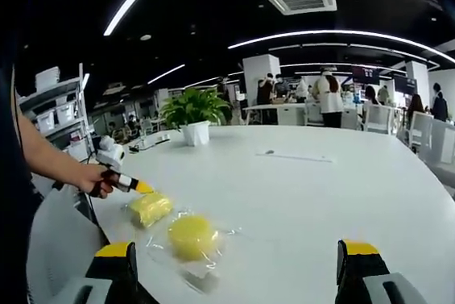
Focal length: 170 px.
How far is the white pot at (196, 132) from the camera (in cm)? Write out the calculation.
Real size ≈ 13.4 cm
Edges: (184, 136), (208, 131)
Apparent size = sqrt((208 - 184)^2 + (136 - 131)^2) = 25 px
Depth = focal length * real size / apparent size = 170 * 13.4 / 25 = 91.1 cm
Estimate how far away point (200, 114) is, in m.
0.834
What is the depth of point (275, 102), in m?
3.919
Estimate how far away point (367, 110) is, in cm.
177.9
